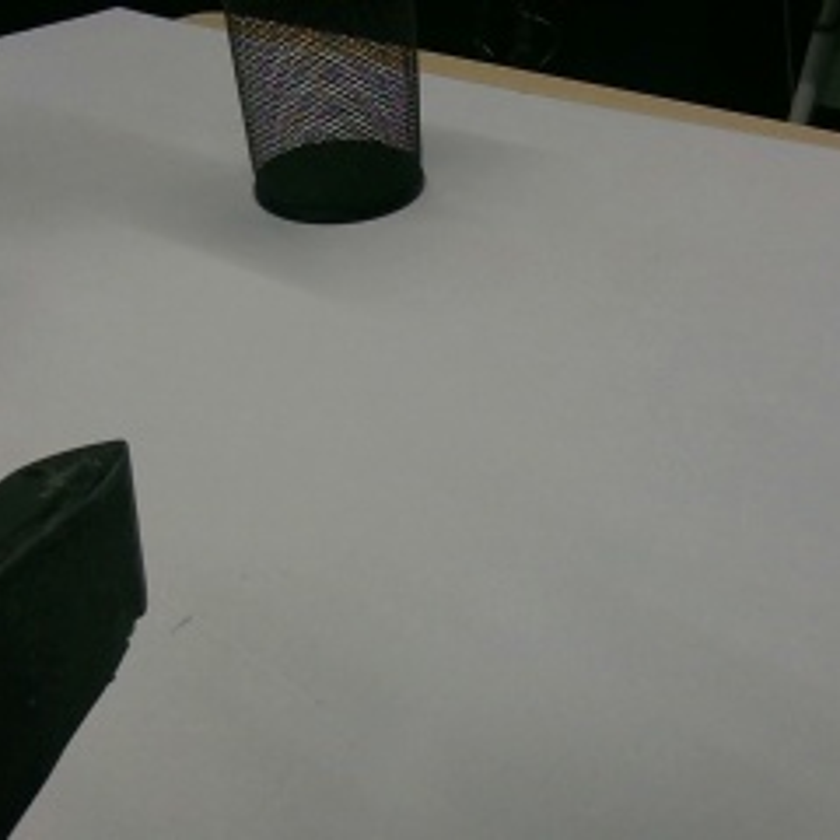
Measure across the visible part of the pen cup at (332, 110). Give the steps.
True size ≈ 7.6 cm
Edges: (242, 113), (417, 108)
Size in pixels = √((417 − 242)² + (113 − 108)²) = 175 px
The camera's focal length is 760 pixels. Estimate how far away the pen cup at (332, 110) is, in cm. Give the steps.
Depth = focal length × true size / size in pixels = 760 × 7.6 / 175 = 33.0 cm
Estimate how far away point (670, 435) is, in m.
0.237
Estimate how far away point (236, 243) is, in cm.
33.3
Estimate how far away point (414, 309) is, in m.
0.292
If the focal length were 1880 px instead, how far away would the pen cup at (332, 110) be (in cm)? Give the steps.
Depth = focal length × true size / size in pixels = 1880 × 7.6 / 175 = 81.6 cm
